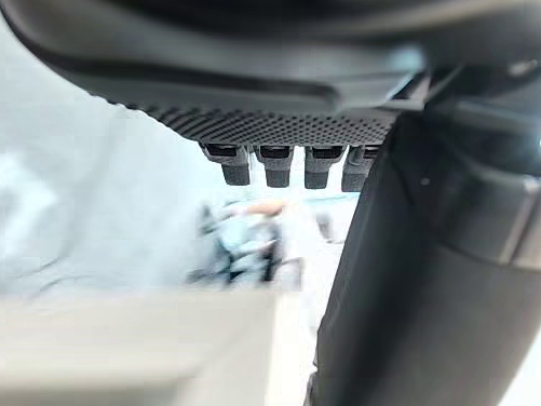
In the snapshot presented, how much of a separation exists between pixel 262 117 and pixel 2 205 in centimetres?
106.6

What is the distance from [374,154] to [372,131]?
3.0 centimetres

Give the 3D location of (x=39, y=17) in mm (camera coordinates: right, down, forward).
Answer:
(-30, -24, 48)

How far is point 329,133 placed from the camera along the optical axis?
0.257 ft

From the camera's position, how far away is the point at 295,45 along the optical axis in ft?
0.151

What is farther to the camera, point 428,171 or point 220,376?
point 220,376

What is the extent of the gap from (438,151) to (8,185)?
3.669 feet

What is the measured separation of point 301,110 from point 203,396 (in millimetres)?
186

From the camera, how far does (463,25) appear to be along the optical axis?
0.041 metres

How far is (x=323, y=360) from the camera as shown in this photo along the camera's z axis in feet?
0.195

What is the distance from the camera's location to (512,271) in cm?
4.1

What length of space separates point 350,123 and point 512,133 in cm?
3.2

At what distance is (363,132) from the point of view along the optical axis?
0.074m

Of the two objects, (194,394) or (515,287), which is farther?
(194,394)

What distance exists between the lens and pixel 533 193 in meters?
0.040

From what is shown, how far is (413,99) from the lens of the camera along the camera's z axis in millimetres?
52

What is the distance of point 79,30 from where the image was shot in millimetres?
48

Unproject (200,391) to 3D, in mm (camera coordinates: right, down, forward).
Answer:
(-42, 112, 186)

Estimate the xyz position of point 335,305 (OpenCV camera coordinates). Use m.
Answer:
(0.012, 0.019, 0.059)

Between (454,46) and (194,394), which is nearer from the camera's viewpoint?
(454,46)
